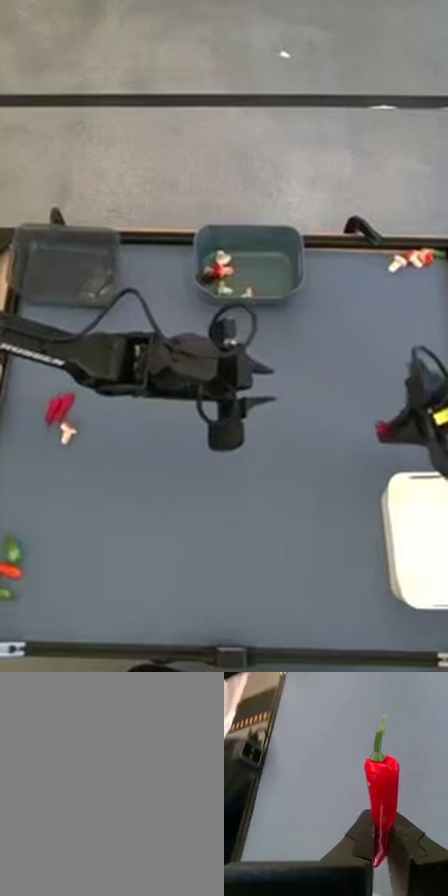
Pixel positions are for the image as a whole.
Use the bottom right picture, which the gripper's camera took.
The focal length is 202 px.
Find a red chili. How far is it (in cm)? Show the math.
Location: (382, 790)
Opposite edges: (368, 792), (398, 790)
Apparent size = sqrt((398 - 368)^2 + (792 - 790)^2) = 30 px
True size ≈ 1.4 cm
Depth = focal length * true size / apparent size = 202 * 1.4 / 30 = 9.4 cm
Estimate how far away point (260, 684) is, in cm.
62.0
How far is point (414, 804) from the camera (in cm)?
27.7
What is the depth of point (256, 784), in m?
0.422
